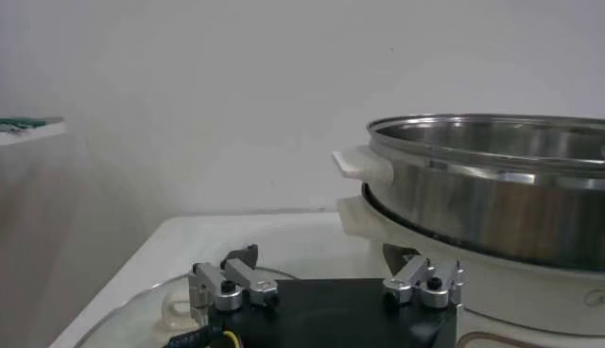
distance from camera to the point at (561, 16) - 57 centimetres.
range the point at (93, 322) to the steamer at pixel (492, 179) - 45 centimetres.
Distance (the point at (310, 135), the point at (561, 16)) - 51 centimetres.
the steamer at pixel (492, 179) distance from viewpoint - 21 centimetres.
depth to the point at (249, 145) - 63 centimetres.
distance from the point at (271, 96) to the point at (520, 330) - 51 centimetres.
